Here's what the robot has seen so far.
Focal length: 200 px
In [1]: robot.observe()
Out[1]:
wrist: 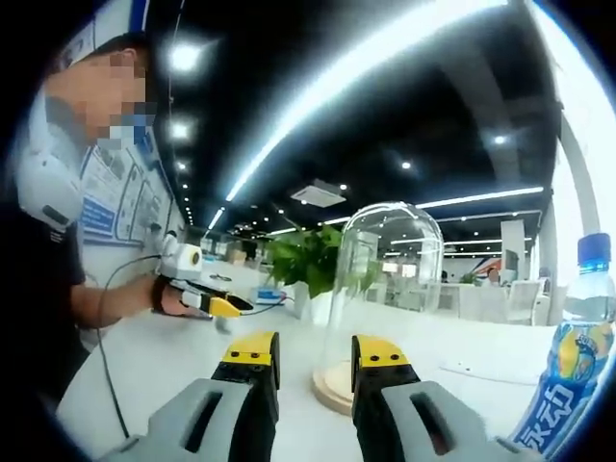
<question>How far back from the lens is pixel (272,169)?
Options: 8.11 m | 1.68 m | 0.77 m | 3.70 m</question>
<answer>3.70 m</answer>
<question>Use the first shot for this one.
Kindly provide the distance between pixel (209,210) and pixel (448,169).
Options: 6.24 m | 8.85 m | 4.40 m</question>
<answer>6.24 m</answer>
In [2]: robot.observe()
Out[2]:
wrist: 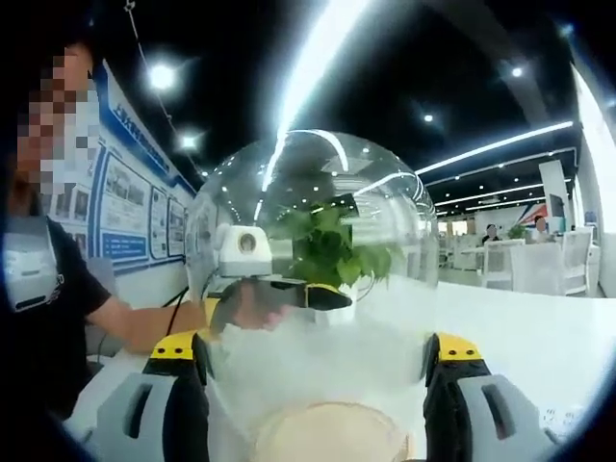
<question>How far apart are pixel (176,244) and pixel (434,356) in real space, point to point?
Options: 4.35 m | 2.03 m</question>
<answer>4.35 m</answer>
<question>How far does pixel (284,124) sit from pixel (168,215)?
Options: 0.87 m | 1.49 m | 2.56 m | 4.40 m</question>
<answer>2.56 m</answer>
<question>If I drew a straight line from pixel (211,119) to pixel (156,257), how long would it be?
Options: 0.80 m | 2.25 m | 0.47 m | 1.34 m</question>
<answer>2.25 m</answer>
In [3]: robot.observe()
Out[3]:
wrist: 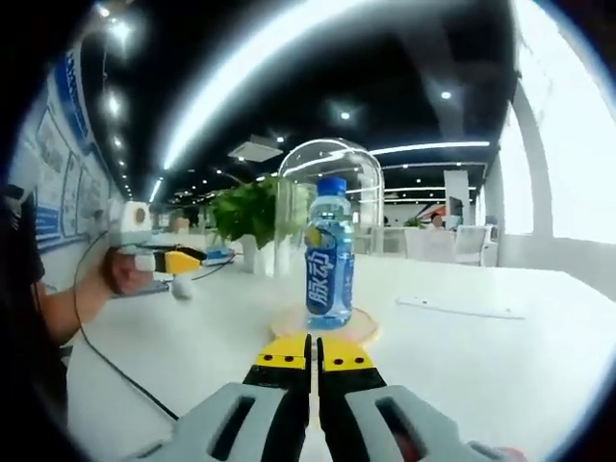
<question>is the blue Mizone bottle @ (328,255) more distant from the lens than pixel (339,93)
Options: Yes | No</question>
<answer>No</answer>
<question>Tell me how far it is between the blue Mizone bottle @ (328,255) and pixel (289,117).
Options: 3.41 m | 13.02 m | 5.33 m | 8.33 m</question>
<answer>3.41 m</answer>
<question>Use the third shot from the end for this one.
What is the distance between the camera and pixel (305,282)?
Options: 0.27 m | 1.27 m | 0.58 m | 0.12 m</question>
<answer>0.58 m</answer>
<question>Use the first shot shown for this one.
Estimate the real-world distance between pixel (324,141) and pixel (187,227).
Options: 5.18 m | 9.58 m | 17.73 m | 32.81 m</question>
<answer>5.18 m</answer>
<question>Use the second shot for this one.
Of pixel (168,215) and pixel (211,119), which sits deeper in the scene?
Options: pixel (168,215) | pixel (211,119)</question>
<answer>pixel (168,215)</answer>
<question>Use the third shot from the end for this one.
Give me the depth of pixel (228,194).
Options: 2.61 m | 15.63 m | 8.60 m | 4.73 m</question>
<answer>4.73 m</answer>
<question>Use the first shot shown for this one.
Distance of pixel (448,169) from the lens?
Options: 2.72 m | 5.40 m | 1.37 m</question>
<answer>2.72 m</answer>
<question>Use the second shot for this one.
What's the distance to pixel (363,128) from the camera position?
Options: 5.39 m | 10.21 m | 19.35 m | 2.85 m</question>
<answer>2.85 m</answer>
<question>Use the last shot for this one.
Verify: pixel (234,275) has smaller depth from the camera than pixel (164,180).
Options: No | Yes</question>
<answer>Yes</answer>
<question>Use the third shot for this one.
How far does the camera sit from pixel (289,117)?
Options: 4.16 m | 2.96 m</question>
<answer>2.96 m</answer>
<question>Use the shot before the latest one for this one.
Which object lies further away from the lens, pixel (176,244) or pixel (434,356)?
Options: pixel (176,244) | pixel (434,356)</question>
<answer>pixel (176,244)</answer>
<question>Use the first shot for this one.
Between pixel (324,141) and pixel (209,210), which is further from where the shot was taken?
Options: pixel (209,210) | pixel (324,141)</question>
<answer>pixel (209,210)</answer>
